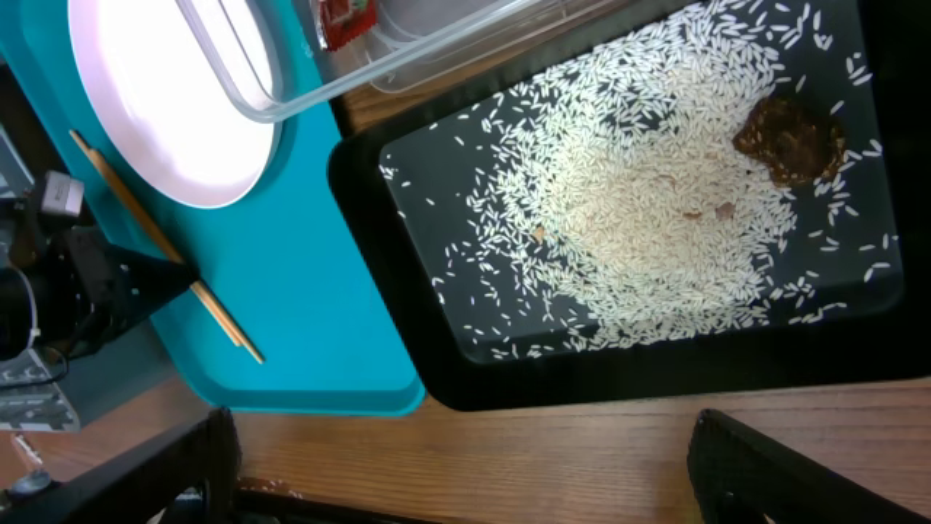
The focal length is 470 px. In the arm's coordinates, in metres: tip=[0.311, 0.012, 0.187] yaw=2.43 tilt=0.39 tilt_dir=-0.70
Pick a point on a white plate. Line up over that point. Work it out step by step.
White plate: at (195, 147)
Spot straight below the gripper: (596, 187)
Error right in the image: about -0.299 m
Error up in the image: about -0.001 m
Image right, in the arm's axes = (cos(yaw), sin(yaw)) = (cos(2.43), sin(2.43)) = (-0.757, 0.653)
Image up, in the arm's axes = (-sin(yaw), cos(yaw)) = (-0.653, -0.757)
Move = error right * image right + error up * image up = -0.299 * (-0.757, 0.653) + (-0.001) * (-0.653, -0.757) = (0.227, -0.194) m
Goal = tip + move = (0.311, 0.012) + (0.227, -0.194) = (0.538, -0.182) m
Length of the move = sqrt(0.227^2 + (-0.194)^2) = 0.299 m
Lined up already (within 0.02 m)? 0.299 >= 0.02, so no
